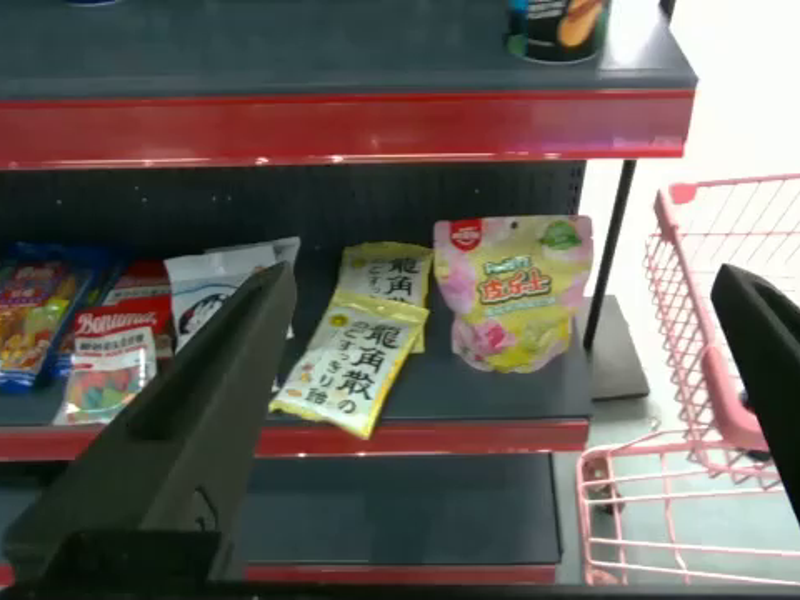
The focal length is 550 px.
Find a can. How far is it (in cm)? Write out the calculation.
Pixel: (555, 34)
Opposite edges: (509, 31), (604, 31)
Span in pixels = 604 - 509 = 95 px
True span: about 5.7 cm
Depth = focal length * true span / span in pixels = 550 * 5.7 / 95 = 33.0 cm
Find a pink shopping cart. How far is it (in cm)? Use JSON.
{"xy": [685, 510], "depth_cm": 104.1}
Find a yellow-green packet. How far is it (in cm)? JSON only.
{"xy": [340, 377], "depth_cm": 65.2}
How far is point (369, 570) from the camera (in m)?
0.915
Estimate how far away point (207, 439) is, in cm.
8.0
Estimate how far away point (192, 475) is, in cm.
7.5
